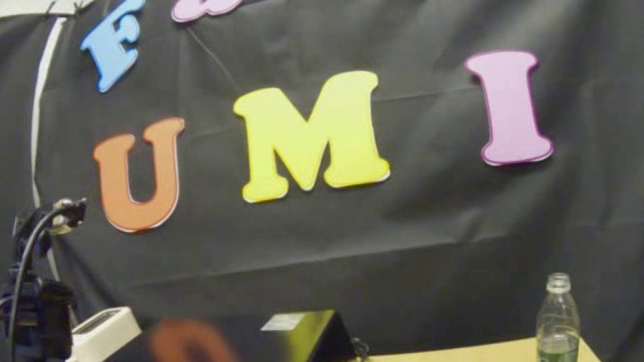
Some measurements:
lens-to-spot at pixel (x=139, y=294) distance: 911 millimeters
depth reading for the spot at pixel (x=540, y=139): 720 millimeters
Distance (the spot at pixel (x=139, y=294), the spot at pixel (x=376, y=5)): 1061 millimeters
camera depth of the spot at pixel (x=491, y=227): 732 millimeters
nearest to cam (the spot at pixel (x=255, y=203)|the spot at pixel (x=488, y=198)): The spot at pixel (x=488, y=198)
